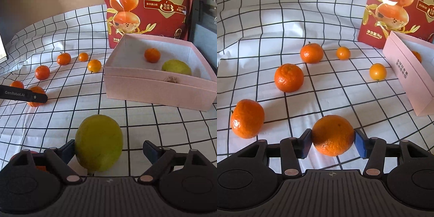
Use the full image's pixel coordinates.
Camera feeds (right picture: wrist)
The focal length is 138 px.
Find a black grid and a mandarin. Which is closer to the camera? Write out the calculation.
Black grid: at (331, 91), depth ≈ 22.1 cm
Mandarin: at (333, 134), depth ≈ 12.5 cm
Comparison: 12.5 < 22.1
Answer: mandarin
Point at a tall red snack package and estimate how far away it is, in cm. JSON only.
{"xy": [402, 8], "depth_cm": 24.4}
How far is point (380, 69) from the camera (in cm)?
23.4
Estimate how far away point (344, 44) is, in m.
0.327
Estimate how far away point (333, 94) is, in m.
0.219
